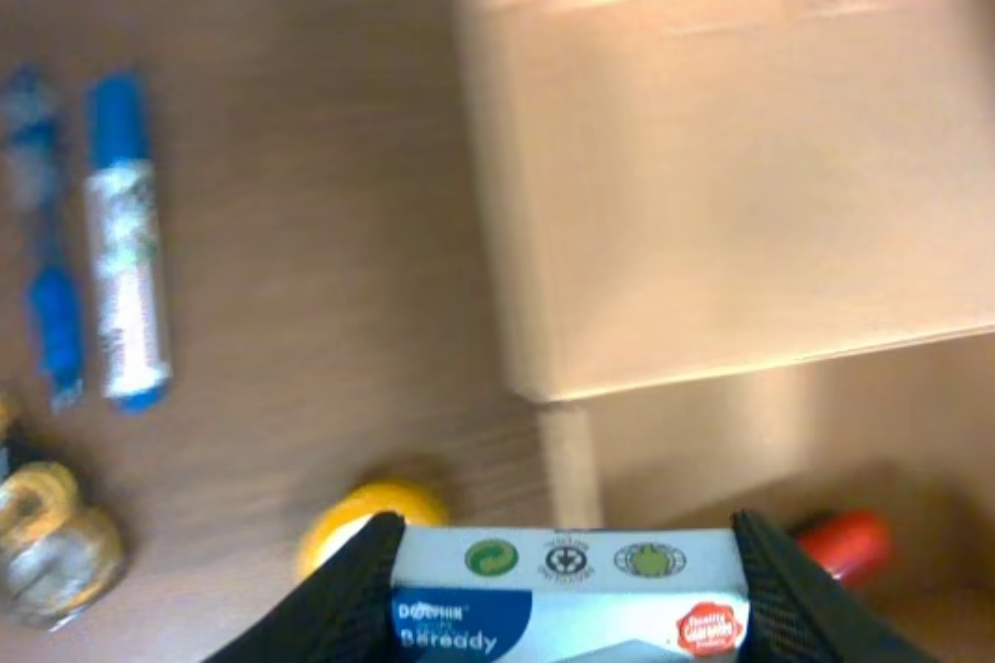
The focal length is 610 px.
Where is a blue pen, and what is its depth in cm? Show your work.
Location: (25, 101)
Edges: (19, 69), (76, 398)
Size in the image = √((76 − 19)² + (398 − 69)²) = 334 px
Real size ≈ 14.5 cm
Depth = focal length × real size ÷ size in the image = 610 × 14.5 ÷ 334 = 26.5 cm
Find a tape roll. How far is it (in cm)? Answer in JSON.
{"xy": [411, 497], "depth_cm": 26.4}
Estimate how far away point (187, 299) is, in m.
0.27
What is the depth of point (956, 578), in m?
0.29
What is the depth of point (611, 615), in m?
0.08
